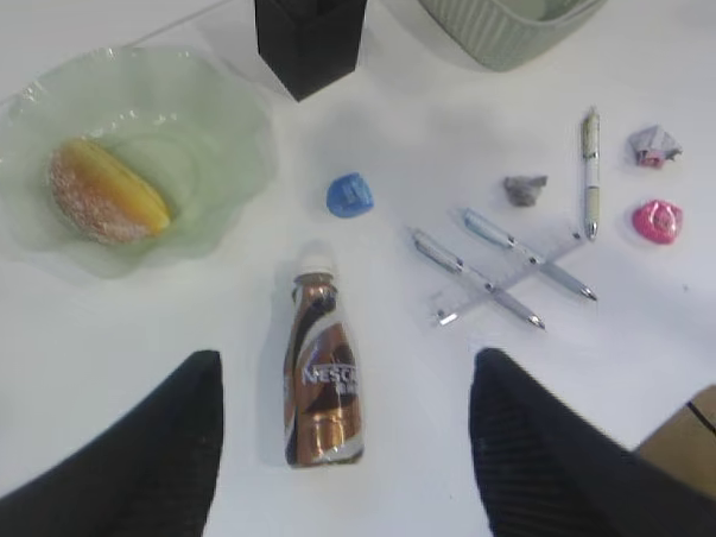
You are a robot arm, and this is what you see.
Horizontally, does moving the gripper right lead away from the coffee bottle? Reply YES or NO.
YES
In the photo, does the pen holder at column 310, row 51 sit to the right or to the left of the fingertips?
left
In the wrist camera image, which vertical direction is the pen holder at column 310, row 51 from the coffee bottle? Reply with down or up.
up
